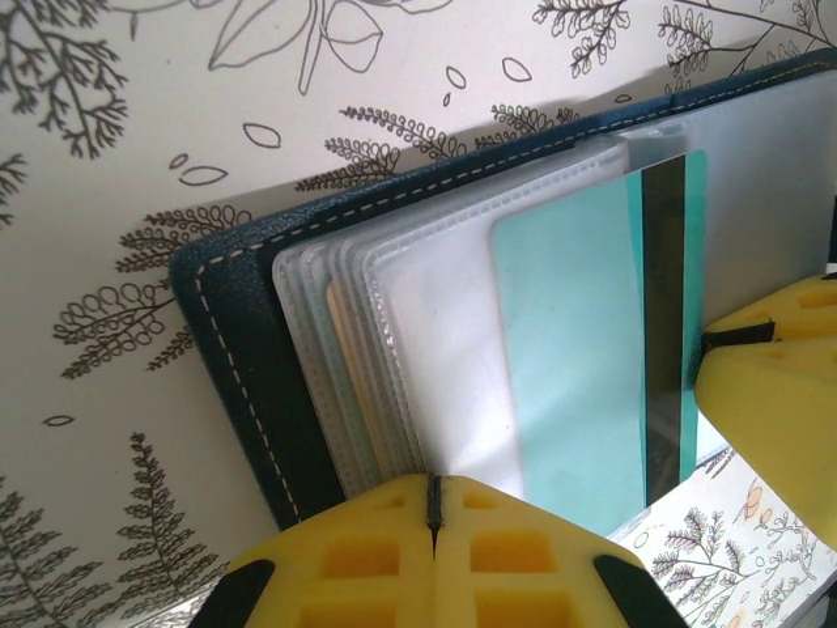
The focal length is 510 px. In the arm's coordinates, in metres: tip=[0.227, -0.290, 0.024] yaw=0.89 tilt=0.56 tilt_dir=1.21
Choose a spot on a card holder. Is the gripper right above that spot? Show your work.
Card holder: at (222, 280)
Spot straight below the gripper: (402, 470)
Gap right in the picture ≈ -0.031 m
Gap up in the picture ≈ 0.044 m
Picture right, in the arm's axes = (cos(yaw), sin(yaw)) = (cos(0.89), sin(0.89)) = (0.629, 0.777)
Picture up, in the arm's axes = (-sin(yaw), cos(yaw)) = (-0.777, 0.629)
Move = gap right × picture right + gap up × picture up = -0.031 × (0.629, 0.777) + 0.044 × (-0.777, 0.629) = (-0.054, 0.004) m
Goal = tip + move = (0.227, -0.290) + (-0.054, 0.004) = (0.173, -0.286) m
Length of the move = √((-0.054)² + 0.004²) = 0.054 m
Lined up (within 0.02 m)? 0.054 ≥ 0.02, so no
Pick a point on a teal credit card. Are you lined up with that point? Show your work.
Teal credit card: at (599, 264)
Spot straight below the gripper: (402, 470)
Gap right in the picture ≈ 0.031 m
Gap up in the picture ≈ 0.042 m
Picture right, in the arm's axes = (cos(yaw), sin(yaw)) = (cos(0.89), sin(0.89)) = (0.629, 0.777)
Picture up, in the arm's axes = (-sin(yaw), cos(yaw)) = (-0.777, 0.629)
Move = gap right × picture right + gap up × picture up = 0.031 × (0.629, 0.777) + 0.042 × (-0.777, 0.629) = (-0.013, 0.051) m
Goal = tip + move = (0.227, -0.290) + (-0.013, 0.051) = (0.214, -0.239) m
Length of the move = √((-0.013)² + 0.051²) = 0.053 m
Lined up (within 0.02 m)? 0.053 ≥ 0.02, so no
